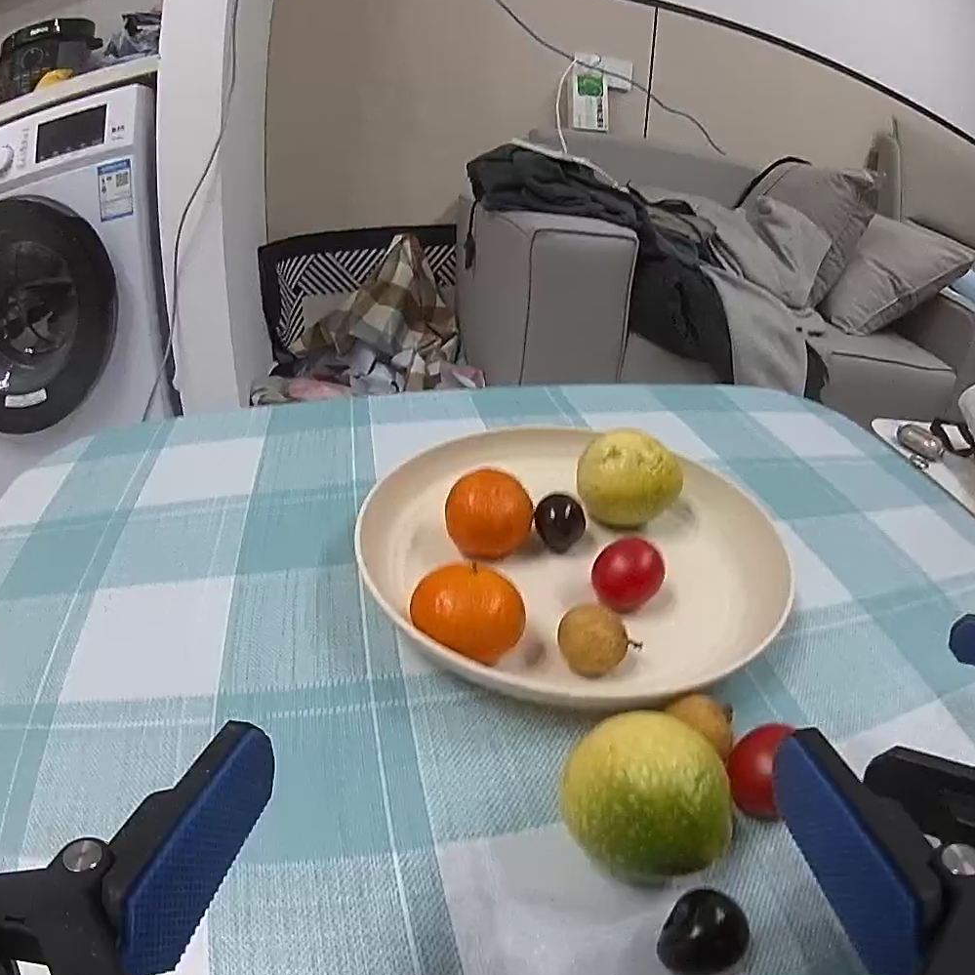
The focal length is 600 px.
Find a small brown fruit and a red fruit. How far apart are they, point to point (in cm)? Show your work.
Small brown fruit: at (592, 638), depth ~ 26.7 cm
Red fruit: at (628, 572), depth ~ 29.5 cm
Offset across the image ~ 3.6 cm
Depth offset = 29.5 - 26.7 = 2.8 cm
Distance = sqrt(offset across the image**2 + depth offset**2) = sqrt(3.6**2 + 2.8**2) = 4.6 cm
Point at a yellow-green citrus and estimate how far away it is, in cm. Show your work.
Position in the image: (628, 477)
Edge pixels: (576, 479), (684, 479)
Apparent size = 684 - 576 = 108 px
True size ~ 6.6 cm
Distance from the camera = focal length * true size / apparent size = 600 * 6.6 / 108 = 36.7 cm
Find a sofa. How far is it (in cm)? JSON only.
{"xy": [548, 298], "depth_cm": 107.8}
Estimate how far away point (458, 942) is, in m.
0.18
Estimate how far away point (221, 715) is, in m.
0.24
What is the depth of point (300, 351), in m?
1.74
